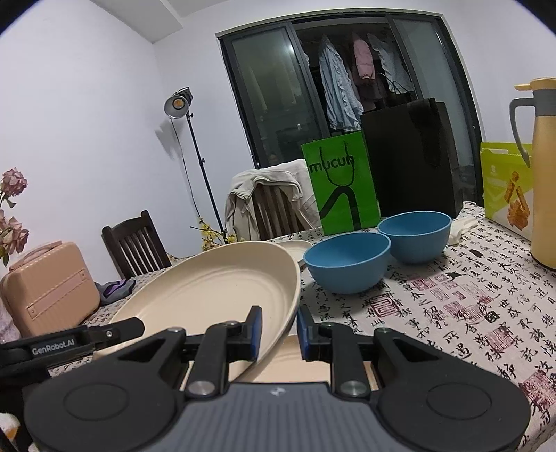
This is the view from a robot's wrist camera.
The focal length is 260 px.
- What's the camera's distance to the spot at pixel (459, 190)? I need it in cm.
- about 61.0 cm
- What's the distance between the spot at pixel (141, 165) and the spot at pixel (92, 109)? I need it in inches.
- about 21.1 in
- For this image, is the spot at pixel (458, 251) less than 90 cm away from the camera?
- yep
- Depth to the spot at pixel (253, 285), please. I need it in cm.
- about 20.0 cm
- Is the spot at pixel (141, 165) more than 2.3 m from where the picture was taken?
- nope
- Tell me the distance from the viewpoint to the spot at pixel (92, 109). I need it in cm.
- about 93.6 cm
